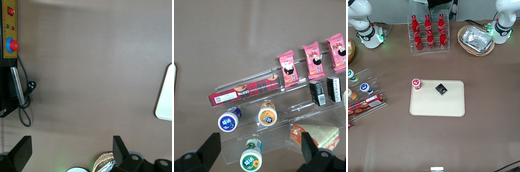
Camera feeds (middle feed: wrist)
- In this wrist-cam shot, is the biscuit box at <246, 92> on the left or the right side of the fingers?
- Left.
- From the fingertips, how far forward (along the gripper axis) is the biscuit box at <246, 92>?
- 292 millimetres.
